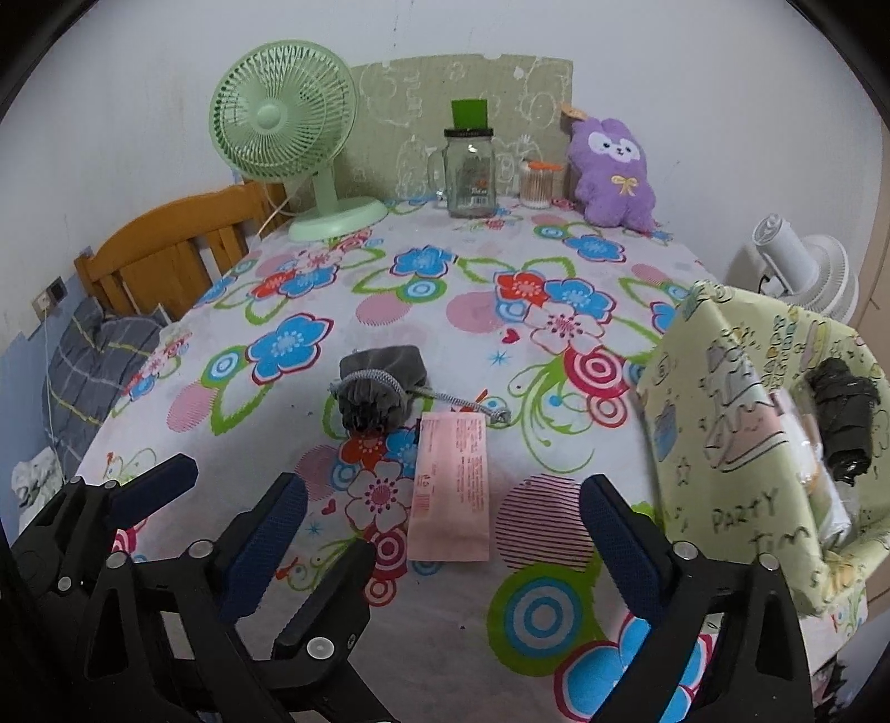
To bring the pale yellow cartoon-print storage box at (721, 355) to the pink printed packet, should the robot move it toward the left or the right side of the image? left
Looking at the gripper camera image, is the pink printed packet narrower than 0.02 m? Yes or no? no
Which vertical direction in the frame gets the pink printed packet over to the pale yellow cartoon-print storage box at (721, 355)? up
